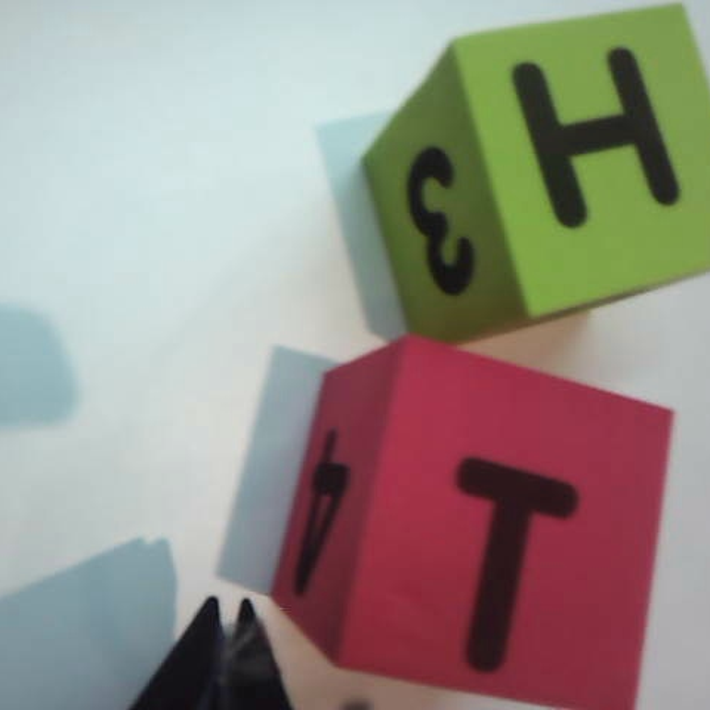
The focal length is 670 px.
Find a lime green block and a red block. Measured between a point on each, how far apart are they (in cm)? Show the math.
Lime green block: at (553, 176), depth: about 11.7 cm
Red block: at (468, 548), depth: about 10.3 cm
Gap across the image: about 6.3 cm
Depth gap = 11.7 - 10.3 = 1.4 cm
Total distance = sqrt(gap across the image^2 + depth gap^2) = sqrt(6.3^2 + 1.4^2) = 6.5 cm
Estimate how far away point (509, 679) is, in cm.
10.2
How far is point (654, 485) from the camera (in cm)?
11.2
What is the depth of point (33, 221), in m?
0.14
